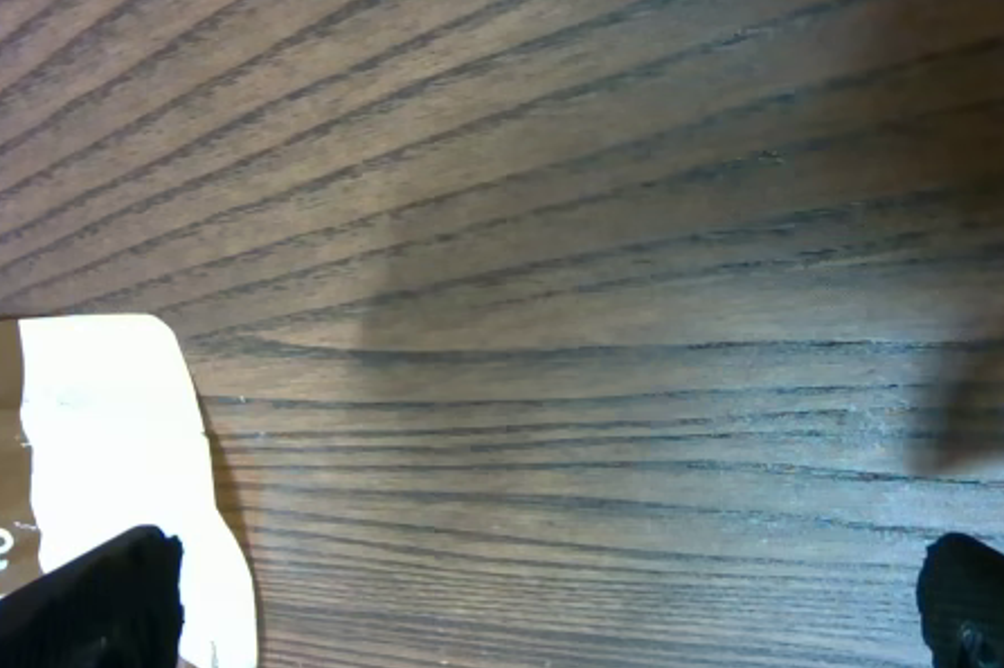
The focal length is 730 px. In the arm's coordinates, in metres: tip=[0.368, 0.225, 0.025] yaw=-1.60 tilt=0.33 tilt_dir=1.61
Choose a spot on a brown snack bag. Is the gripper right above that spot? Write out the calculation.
Brown snack bag: at (34, 441)
Spot straight below the gripper: (632, 432)
Error right in the image ~ -0.135 m
Error up in the image ~ -0.028 m
Image right, in the arm's axes = (cos(yaw), sin(yaw)) = (cos(-1.60), sin(-1.60)) = (-0.029, -1.000)
Image up, in the arm's axes = (-sin(yaw), cos(yaw)) = (1.000, -0.029)
Move = error right * image right + error up * image up = -0.135 * (-0.029, -1.000) + (-0.028) * (1.000, -0.029) = (-0.024, 0.136) m
Goal = tip + move = (0.368, 0.225) + (-0.024, 0.136) = (0.344, 0.361) m
Length of the move = sqrt((-0.024)**2 + 0.136**2) = 0.138 m
Lined up (within 0.02 m)? 0.138 >= 0.02, so no
